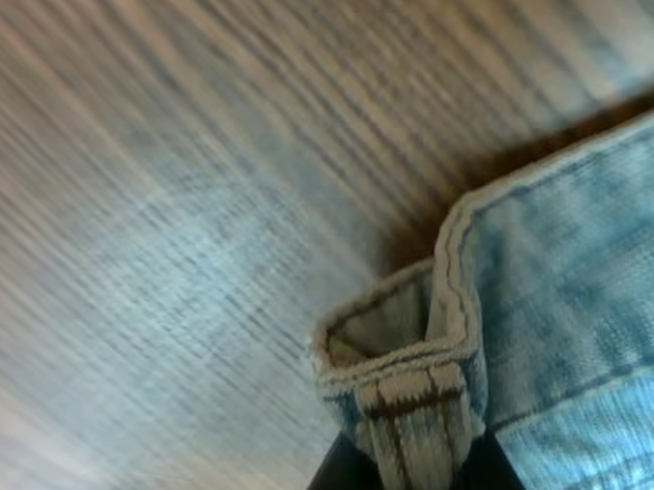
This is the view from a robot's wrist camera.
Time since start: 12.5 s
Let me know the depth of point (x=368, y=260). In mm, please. 113 millimetres
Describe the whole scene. A piece of faded blue denim lies on a brownish surface with a streaky wood grain, and its thick stitched edge is folded near the bottom. Two dark gripper tips are at the bottom edge, by the fold. Light reflects off the surface on the left, and the view is slightly blurry.
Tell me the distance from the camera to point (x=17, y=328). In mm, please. 136 millimetres
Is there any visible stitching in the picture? Yes, there is.
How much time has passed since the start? 12.5 s
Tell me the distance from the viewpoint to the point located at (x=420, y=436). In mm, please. 71 millimetres
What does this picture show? It shows a close-up of a blue denim item with stitched edges lying on a wood-grain surface, with dark gripper tips at the bottom edge.
